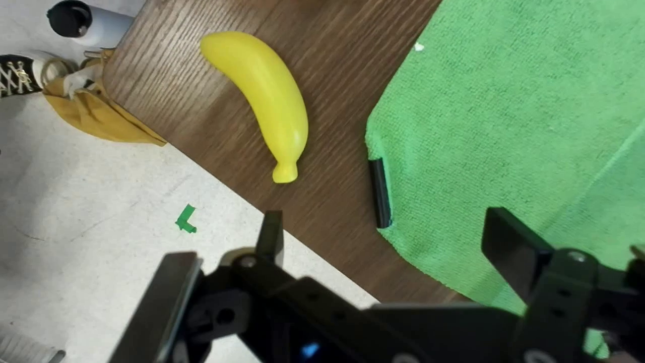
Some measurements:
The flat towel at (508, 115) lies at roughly 0.23 meters from the camera.
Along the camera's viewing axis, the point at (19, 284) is 1.07 meters out.
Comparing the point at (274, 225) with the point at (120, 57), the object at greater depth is the point at (120, 57).
